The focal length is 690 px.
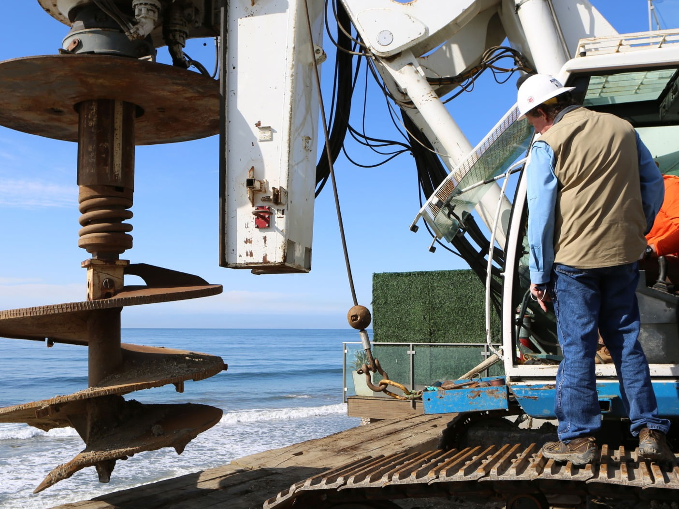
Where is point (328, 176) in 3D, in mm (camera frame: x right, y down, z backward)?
(-74, -520, -4600)

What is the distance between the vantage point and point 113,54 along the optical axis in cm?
411

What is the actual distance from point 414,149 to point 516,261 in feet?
5.90

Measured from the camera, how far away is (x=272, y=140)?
4.09 m

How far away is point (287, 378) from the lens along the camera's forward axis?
35.8 m

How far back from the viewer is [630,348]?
2677 mm

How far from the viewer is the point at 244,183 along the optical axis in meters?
4.07

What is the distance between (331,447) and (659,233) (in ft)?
13.2

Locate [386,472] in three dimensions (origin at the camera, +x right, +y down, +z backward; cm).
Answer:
(18, 85, -267)

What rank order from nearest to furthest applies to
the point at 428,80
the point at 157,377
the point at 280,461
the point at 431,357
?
the point at 157,377
the point at 428,80
the point at 280,461
the point at 431,357

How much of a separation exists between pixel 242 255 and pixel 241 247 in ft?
0.17

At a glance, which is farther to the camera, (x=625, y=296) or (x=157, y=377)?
(x=157, y=377)

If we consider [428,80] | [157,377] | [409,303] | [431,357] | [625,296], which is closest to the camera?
[625,296]

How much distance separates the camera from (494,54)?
4735 mm

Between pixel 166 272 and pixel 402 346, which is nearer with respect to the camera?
pixel 166 272

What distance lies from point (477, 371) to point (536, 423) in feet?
4.78

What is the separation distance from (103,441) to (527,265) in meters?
2.59

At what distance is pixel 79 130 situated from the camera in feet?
14.0

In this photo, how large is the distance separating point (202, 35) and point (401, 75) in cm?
139

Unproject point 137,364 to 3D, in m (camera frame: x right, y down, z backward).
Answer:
(-1.22, 0.67, -4.14)

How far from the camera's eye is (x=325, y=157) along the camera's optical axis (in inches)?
181

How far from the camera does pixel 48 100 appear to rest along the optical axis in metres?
4.26
